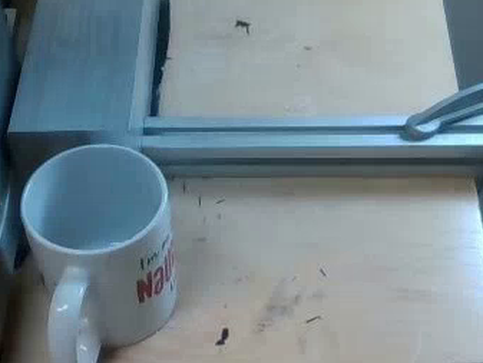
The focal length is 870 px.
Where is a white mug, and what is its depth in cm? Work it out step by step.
Pixel: (96, 217)
Edge pixels: (82, 146), (124, 344)
Size in the image = √((124 − 82)² + (344 − 146)²) = 202 px
True size ≈ 12.0 cm
Depth = focal length × true size / size in the image = 870 × 12.0 / 202 = 51.7 cm
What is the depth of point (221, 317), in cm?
53.9
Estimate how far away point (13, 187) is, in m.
0.560
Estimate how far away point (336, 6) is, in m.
0.716
